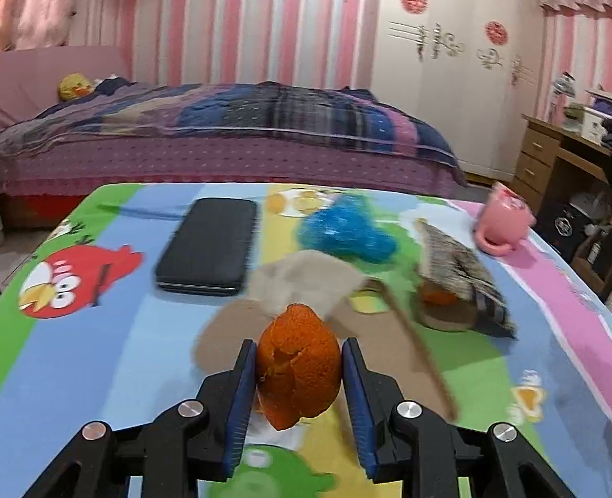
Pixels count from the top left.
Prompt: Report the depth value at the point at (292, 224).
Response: In this image, the depth of the point at (292, 224) is roughly 36.9 cm.

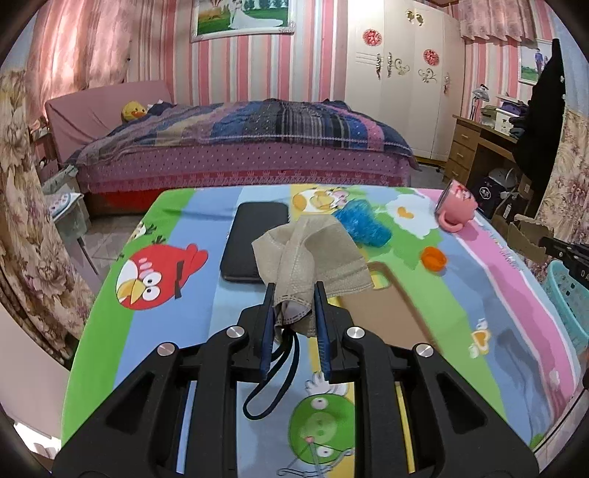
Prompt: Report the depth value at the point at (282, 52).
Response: In this image, the depth of the point at (282, 52) is roughly 215.7 cm.

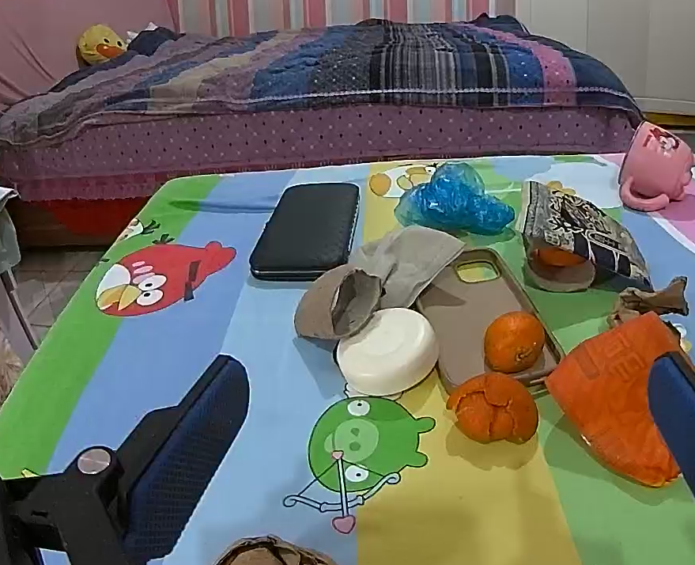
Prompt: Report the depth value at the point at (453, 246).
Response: In this image, the depth of the point at (453, 246) is roughly 34.7 cm.

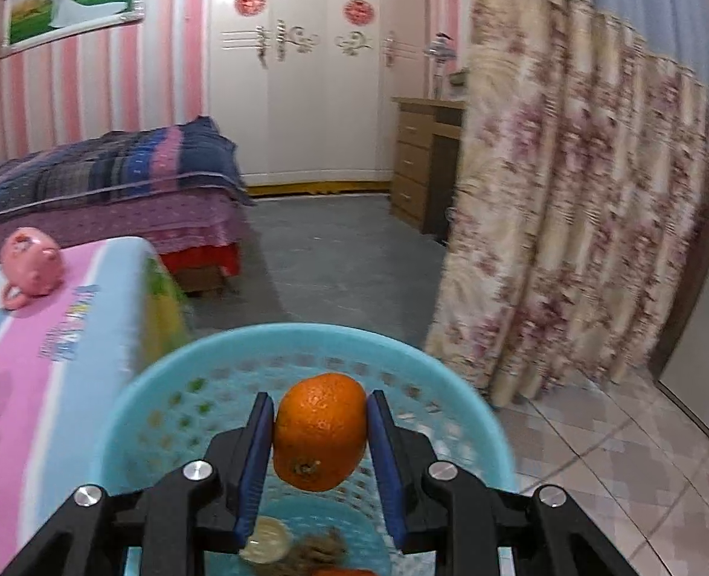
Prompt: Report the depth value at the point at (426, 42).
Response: In this image, the depth of the point at (426, 42) is roughly 237.3 cm.

